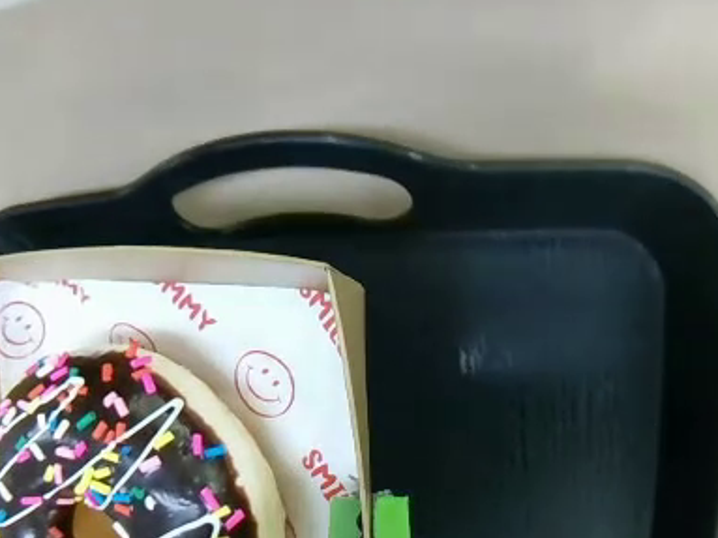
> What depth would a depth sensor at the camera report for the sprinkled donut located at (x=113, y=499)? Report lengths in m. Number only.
0.148
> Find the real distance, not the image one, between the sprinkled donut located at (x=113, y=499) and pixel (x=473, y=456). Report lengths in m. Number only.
0.125
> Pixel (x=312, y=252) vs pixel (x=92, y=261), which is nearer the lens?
pixel (x=92, y=261)
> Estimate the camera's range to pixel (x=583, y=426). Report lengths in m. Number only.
0.215
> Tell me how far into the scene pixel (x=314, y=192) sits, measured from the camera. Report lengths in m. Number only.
0.232
